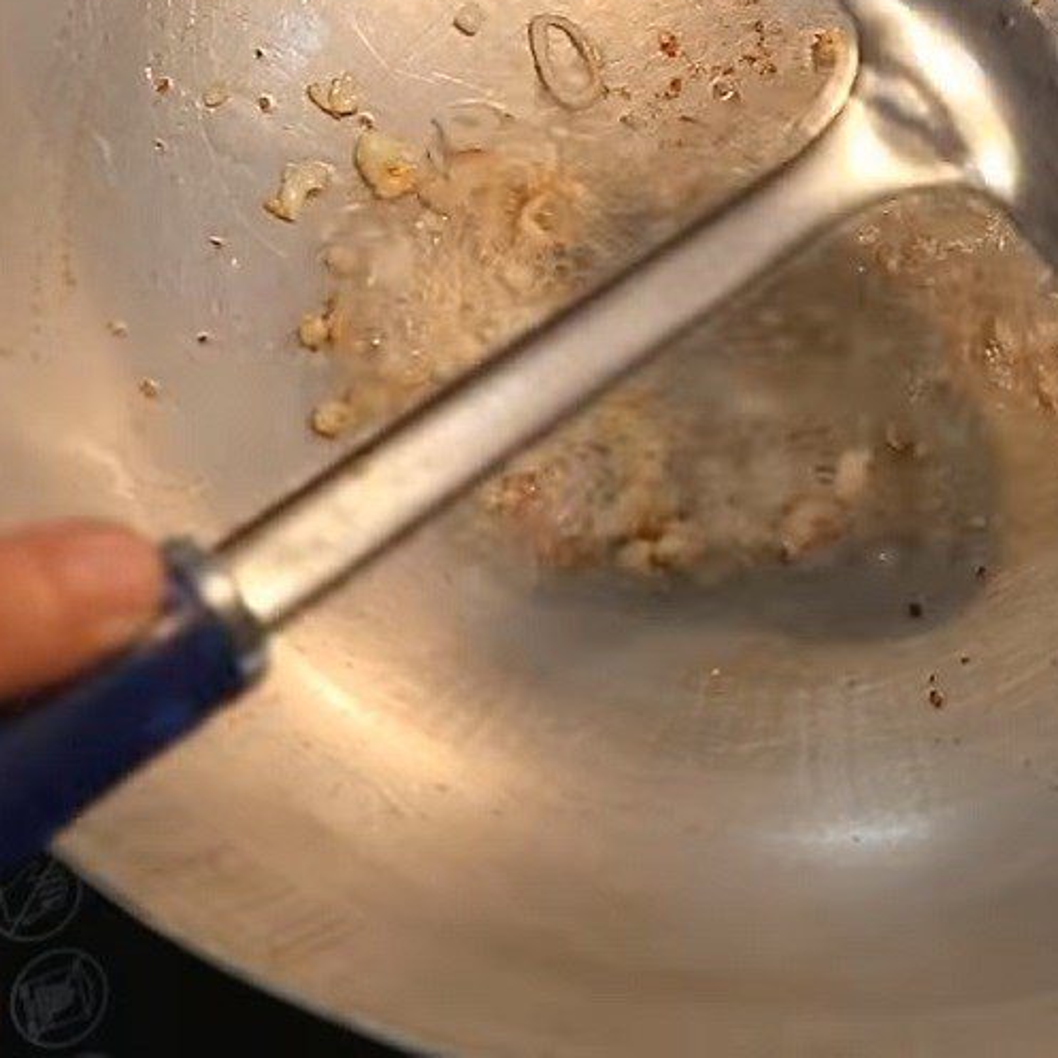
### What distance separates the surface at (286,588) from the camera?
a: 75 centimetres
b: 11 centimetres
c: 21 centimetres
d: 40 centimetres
d

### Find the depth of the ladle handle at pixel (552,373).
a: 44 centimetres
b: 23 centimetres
a

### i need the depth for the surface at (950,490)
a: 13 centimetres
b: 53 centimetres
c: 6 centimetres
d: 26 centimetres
b

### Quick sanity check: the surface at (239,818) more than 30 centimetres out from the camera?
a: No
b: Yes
b

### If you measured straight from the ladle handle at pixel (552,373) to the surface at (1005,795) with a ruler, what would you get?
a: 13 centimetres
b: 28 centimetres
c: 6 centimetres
a

